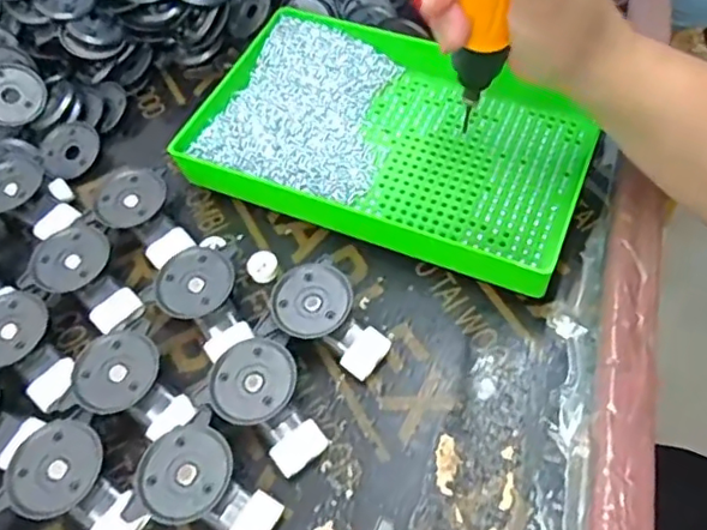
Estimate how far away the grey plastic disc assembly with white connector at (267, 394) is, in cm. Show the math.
Endpoints: (223, 351), (323, 451)
Actual size: about 7.3 cm
Size in pixels = sqrt((323 - 223)^2 + (451 - 351)^2) = 141 px
Focal length: about 680 px
Distance from the camera = focal length * actual size / size in pixels = 680 * 7.3 / 141 = 35.2 cm
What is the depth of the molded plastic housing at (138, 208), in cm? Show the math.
Endpoints: (113, 172), (171, 258)
Actual size: about 6.5 cm
Size in pixels = sqrt((171 - 113)^2 + (258 - 172)^2) = 104 px
Distance from the camera = focal length * actual size / size in pixels = 680 * 6.5 / 104 = 42.5 cm
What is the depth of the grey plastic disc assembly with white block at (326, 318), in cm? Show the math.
Endpoints: (278, 280), (389, 351)
Actual size: about 7.2 cm
Size in pixels = sqrt((389 - 278)^2 + (351 - 280)^2) = 132 px
Distance from the camera = focal length * actual size / size in pixels = 680 * 7.2 / 132 = 37.1 cm
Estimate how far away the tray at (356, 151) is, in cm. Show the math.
Endpoints: (211, 91), (574, 214)
Actual size: about 25.1 cm
Size in pixels = sqrt((574 - 211)^2 + (214 - 91)^2) = 383 px
Distance from the camera = focal length * actual size / size in pixels = 680 * 25.1 / 383 = 44.6 cm
